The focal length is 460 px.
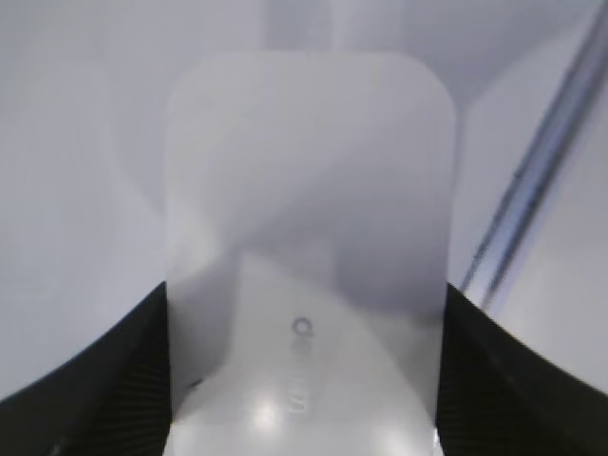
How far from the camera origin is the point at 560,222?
0.207 meters

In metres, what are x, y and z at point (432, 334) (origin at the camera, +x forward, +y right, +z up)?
(0.102, 0.028, -0.027)

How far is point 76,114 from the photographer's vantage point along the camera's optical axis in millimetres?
179

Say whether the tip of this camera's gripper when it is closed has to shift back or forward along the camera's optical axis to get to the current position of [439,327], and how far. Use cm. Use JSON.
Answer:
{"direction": "back", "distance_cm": 2.1}

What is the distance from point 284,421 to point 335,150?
0.207 ft

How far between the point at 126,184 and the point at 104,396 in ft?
0.428

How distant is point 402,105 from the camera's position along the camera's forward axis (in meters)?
0.099

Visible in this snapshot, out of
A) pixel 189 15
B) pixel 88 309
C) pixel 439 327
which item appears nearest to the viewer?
pixel 439 327

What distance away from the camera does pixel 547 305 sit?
220mm

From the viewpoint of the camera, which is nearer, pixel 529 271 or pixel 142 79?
pixel 142 79

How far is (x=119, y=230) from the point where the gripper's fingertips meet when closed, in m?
0.107

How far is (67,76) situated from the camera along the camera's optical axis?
0.175 meters

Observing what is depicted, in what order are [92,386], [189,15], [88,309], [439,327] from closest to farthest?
[92,386]
[439,327]
[189,15]
[88,309]

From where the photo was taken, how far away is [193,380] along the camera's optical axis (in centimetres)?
10.6

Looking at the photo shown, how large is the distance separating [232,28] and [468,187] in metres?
0.112

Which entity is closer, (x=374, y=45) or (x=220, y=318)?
(x=220, y=318)

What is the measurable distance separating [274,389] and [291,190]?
0.151 feet

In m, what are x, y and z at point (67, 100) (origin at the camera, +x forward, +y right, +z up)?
(0.177, -0.090, 0.042)

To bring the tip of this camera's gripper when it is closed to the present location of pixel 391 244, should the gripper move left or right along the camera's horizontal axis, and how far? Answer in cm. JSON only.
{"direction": "right", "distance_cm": 2.0}

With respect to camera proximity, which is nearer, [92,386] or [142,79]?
[92,386]

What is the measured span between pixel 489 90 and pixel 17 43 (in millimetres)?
176

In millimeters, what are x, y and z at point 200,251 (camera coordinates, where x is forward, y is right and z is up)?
(101, -23, -9)

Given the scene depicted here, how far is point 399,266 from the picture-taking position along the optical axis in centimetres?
10.3

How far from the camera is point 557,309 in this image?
0.221 metres

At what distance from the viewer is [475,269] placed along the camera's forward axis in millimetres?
207

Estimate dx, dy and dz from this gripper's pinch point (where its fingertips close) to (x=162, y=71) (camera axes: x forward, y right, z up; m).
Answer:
(0.054, -0.052, 0.077)

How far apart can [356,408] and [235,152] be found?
0.065 metres
